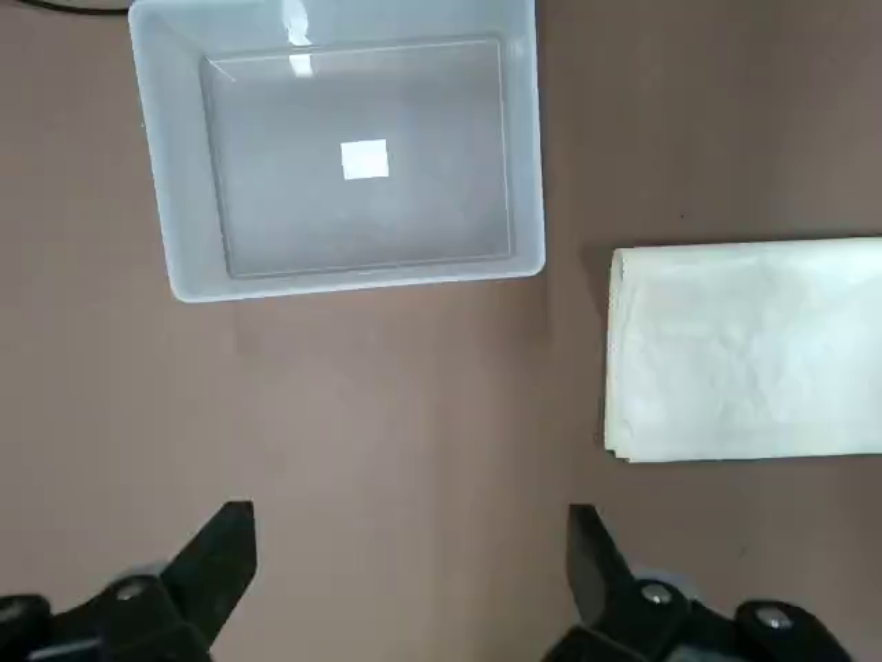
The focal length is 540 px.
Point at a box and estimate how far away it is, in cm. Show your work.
Pixel: (350, 280)
Endpoints: (150, 152), (538, 135)
Span in the image = √((538 - 150)² + (152 - 135)²) = 388 px
Real span ≈ 32.4 cm
Depth = focal length × real span / span in the image = 540 × 32.4 / 388 = 45.1 cm
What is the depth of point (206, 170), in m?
0.53
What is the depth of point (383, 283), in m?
0.46
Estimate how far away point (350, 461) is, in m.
0.58
